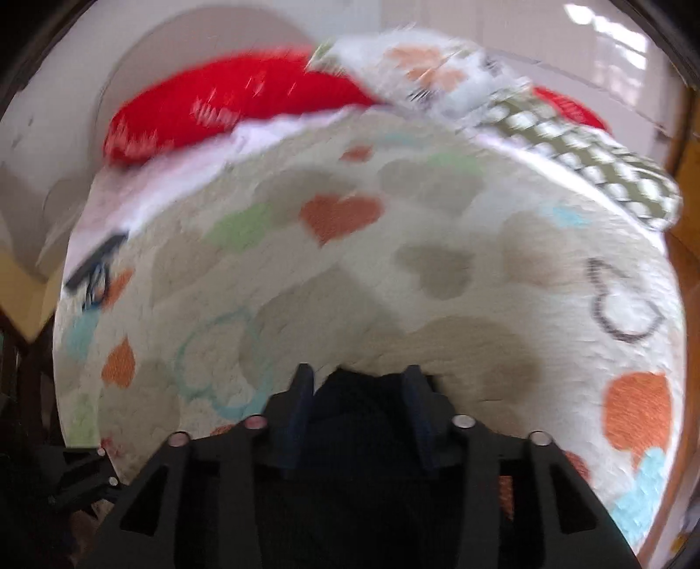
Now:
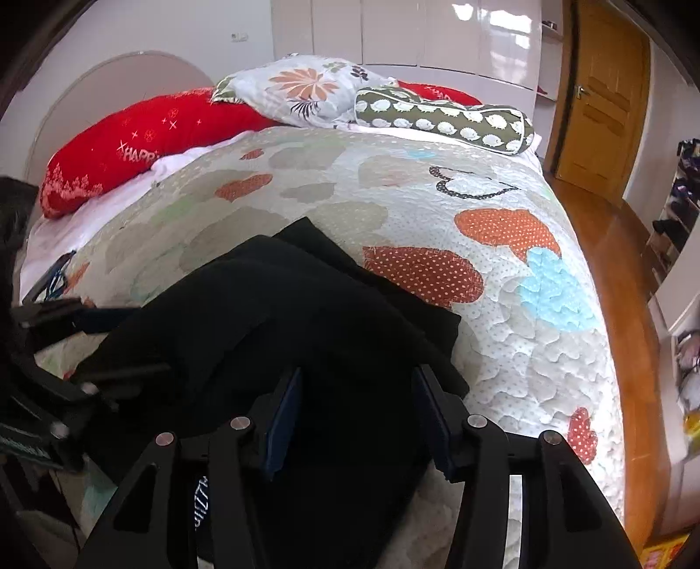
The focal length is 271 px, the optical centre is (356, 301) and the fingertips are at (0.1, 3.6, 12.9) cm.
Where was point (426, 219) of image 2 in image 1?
[574, 399]
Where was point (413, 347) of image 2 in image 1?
out of view
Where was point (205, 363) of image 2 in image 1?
out of view
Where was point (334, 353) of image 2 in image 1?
out of view
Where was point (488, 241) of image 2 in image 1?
[620, 443]
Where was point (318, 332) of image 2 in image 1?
out of view
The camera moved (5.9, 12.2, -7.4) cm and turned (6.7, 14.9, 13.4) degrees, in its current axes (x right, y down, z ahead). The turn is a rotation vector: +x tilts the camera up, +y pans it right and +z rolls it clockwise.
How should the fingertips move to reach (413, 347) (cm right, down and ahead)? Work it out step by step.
Same point in image 1: out of view, so can't triangulate
Estimated depth: about 12.2 cm
Right of the camera = (x - centre x) * depth / focal length = (413 - 356) * 12.2 / 271 = 2.6 cm
Down from the camera = (y - centre y) * depth / focal length = (347 - 301) * 12.2 / 271 = 2.1 cm
Offset = (right, down, depth) - fingertips = (2.6, 2.1, 12.2) - (0.1, 3.6, 12.9) = (2.5, -1.5, -0.7) cm
Would closing now pinch that exact spot? maybe
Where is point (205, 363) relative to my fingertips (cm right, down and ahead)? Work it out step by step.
Same point in image 1: out of view, so can't triangulate
Estimated depth: about 11.1 cm
Right of the camera: about -7.1 cm
Down from the camera: about 2.9 cm
Offset = (right, down, depth) - fingertips = (-7.1, 2.9, 11.1) - (0.1, 3.6, 12.9) = (-7.2, -0.7, -1.8) cm
Would closing now pinch that exact spot? no
